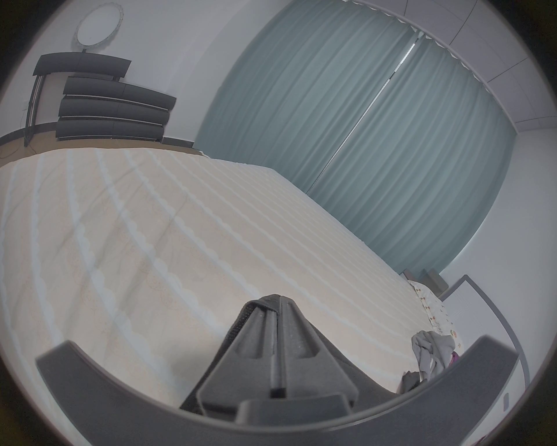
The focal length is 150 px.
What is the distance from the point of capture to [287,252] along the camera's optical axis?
35.4 cm

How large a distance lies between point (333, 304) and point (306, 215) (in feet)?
1.425

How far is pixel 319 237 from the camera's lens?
1.814 feet

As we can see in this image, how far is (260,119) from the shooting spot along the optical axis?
1354 mm

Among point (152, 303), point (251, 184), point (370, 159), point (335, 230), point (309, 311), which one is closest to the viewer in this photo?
point (152, 303)

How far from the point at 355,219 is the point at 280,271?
1256 mm

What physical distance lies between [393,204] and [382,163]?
37.7 centimetres

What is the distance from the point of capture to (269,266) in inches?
11.04

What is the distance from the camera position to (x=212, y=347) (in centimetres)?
12.4

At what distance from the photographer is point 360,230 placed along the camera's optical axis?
1318 mm

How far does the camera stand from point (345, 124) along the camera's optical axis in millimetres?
1107

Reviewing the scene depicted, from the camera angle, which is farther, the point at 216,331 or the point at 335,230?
the point at 335,230

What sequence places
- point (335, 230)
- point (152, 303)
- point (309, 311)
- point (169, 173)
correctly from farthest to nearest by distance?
1. point (335, 230)
2. point (169, 173)
3. point (309, 311)
4. point (152, 303)

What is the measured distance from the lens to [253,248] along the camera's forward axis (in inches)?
11.52

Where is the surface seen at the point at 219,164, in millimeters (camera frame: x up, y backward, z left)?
(243, -575, 242)

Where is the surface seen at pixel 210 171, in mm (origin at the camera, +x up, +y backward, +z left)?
(173, -465, 226)

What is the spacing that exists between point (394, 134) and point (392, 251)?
108.8 cm

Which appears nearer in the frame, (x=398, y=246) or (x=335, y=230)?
(x=335, y=230)

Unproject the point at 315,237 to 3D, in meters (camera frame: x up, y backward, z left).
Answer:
(-0.051, -0.530, -0.134)

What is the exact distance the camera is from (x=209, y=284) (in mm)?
183

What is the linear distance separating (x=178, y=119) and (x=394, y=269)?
9.587ft

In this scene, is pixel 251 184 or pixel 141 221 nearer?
pixel 141 221

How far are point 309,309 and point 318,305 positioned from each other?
0.088 ft
